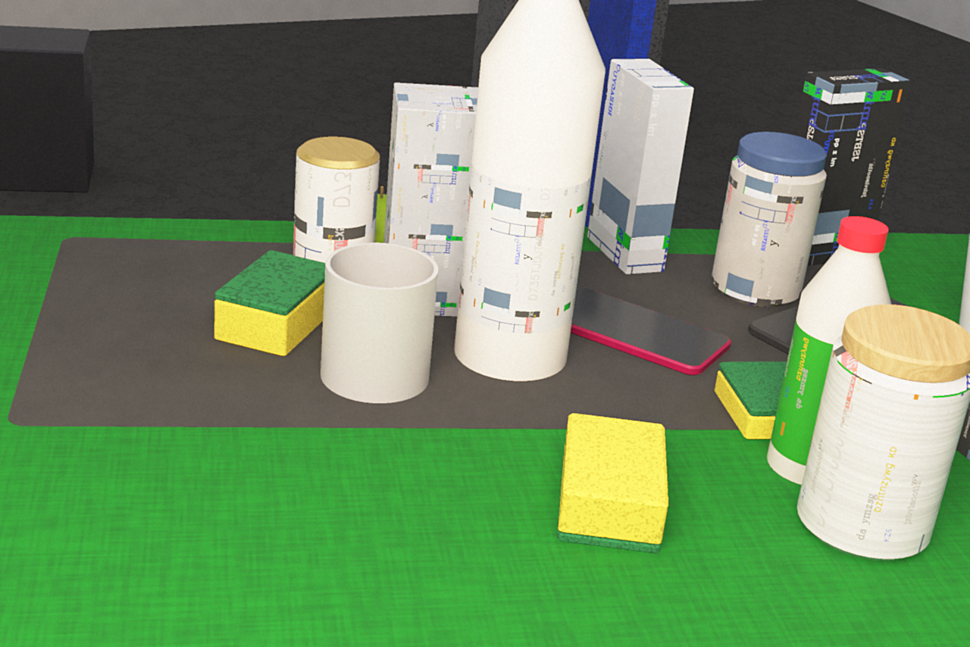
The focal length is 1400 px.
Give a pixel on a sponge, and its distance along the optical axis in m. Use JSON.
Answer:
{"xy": [613, 484], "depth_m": 0.871}

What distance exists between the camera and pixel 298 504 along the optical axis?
0.886 meters

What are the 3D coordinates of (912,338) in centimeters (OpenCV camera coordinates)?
(25.9, 0.9, 85.0)

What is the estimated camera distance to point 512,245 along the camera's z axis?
1.009 m

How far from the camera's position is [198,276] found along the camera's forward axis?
1168 millimetres

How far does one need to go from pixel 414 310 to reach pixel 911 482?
1.152ft

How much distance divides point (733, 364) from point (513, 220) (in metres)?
0.205

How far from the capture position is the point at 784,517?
92.4 cm

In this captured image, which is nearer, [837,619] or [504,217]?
[837,619]

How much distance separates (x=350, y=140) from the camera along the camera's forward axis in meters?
1.139

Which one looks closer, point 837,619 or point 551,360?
point 837,619

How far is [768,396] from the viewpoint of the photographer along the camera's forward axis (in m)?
1.016

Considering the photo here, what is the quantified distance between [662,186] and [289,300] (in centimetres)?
36.2

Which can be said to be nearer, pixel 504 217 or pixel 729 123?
pixel 504 217

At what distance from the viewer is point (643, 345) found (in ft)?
3.647

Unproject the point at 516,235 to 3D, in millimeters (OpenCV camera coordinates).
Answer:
(22, -63, 1005)

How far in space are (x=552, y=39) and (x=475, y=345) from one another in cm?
23.9

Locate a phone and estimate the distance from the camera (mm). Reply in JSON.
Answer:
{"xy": [646, 332], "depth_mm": 1132}

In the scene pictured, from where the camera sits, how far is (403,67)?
14.001 ft
